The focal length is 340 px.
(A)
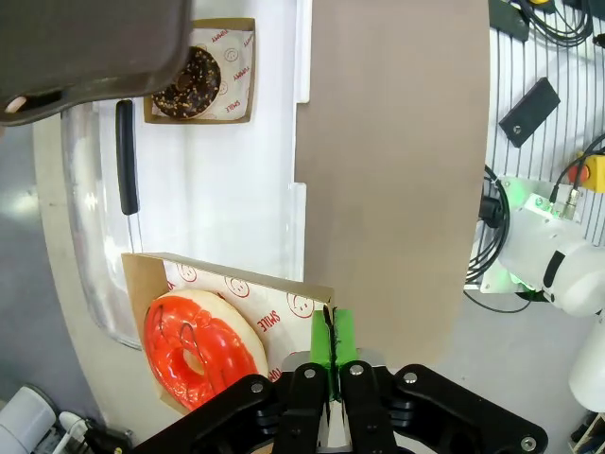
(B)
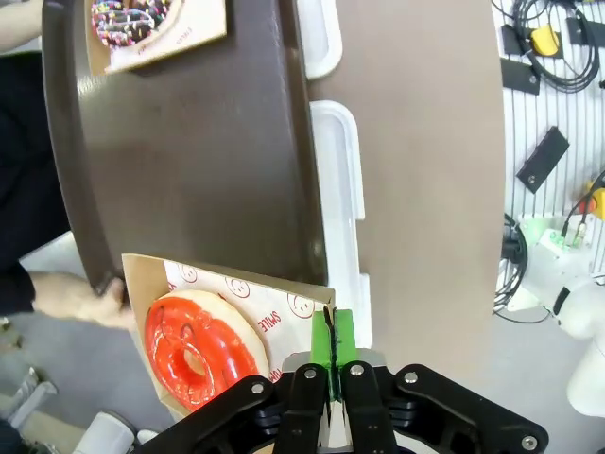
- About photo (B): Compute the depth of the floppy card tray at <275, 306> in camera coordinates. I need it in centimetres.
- 17.8 cm.
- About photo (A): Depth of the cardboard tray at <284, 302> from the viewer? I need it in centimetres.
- 17.1 cm.
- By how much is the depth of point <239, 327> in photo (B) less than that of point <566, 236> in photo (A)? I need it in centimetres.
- 25.6 cm.
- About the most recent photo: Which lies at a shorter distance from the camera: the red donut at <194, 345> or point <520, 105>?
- The red donut at <194, 345>.
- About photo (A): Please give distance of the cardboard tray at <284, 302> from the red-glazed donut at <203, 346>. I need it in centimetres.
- 4.9 cm.
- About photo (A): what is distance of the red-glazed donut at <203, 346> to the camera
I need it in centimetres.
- 16.7 cm.
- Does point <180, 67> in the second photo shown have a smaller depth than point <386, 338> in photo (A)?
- Yes.
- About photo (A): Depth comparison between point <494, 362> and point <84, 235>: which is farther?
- Point <494, 362>.
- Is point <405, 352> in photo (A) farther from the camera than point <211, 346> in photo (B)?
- Yes.
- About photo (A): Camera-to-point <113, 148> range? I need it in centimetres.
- 42.9 cm.
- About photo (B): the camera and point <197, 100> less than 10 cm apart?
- No.
